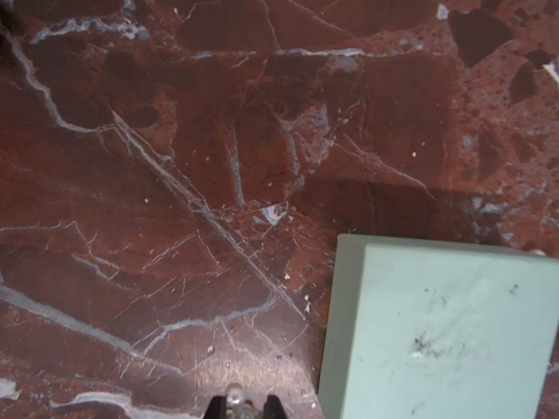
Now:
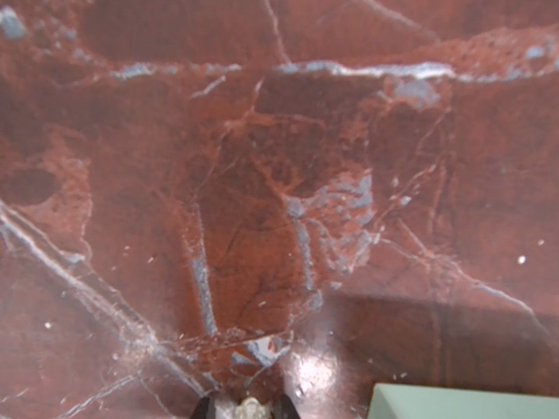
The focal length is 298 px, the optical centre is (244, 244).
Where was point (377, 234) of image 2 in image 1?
[332, 141]
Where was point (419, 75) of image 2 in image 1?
[346, 54]
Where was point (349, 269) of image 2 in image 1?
[318, 162]
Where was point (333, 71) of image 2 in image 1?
[303, 53]
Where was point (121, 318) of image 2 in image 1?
[189, 195]
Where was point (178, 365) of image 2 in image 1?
[221, 225]
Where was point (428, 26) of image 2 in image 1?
[348, 30]
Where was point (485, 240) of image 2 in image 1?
[392, 143]
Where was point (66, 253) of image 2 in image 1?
[160, 155]
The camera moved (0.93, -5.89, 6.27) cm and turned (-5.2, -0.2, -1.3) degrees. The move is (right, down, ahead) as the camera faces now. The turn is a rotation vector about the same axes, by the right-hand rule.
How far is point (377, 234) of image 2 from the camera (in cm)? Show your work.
Same point in image 1: (332, 141)
Lens distortion: small, but non-square pixels can throw off triangulation
Depth: about 8.3 cm
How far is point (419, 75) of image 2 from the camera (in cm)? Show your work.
Same point in image 1: (346, 54)
Lens distortion: small, but non-square pixels can throw off triangulation
Depth: about 7.3 cm
